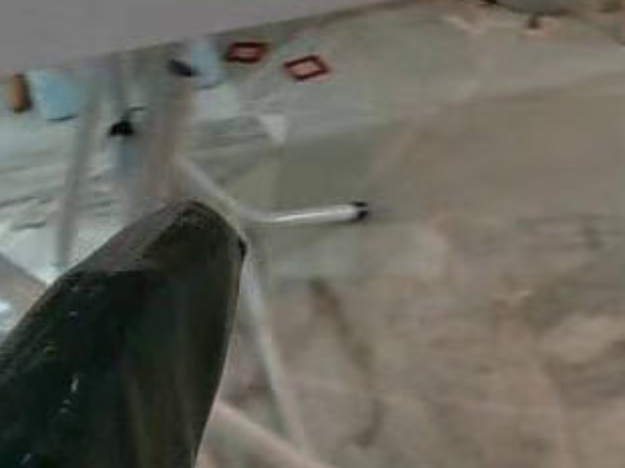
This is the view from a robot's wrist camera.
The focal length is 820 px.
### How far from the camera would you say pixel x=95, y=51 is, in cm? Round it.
28 cm.

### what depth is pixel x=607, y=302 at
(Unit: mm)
The camera is 1044 mm from pixel x=607, y=302.

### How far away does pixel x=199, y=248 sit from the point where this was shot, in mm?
90 mm from the camera.

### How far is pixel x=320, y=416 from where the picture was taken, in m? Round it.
1.00 m.

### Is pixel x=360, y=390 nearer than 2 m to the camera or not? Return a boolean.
true

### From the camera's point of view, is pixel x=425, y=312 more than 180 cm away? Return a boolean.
false

